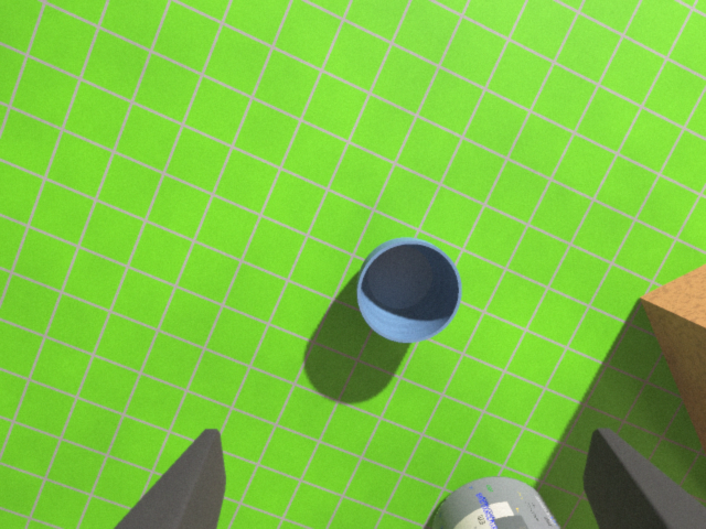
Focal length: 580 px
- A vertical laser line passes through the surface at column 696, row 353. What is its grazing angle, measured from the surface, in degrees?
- approximately 0 deg
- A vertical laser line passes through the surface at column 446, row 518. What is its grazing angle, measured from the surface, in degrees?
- approximately 0 deg
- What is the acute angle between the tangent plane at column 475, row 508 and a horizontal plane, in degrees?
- approximately 90 deg
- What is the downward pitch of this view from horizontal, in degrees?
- approximately 78 deg
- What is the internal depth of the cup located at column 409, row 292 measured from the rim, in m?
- approximately 0.03 metres
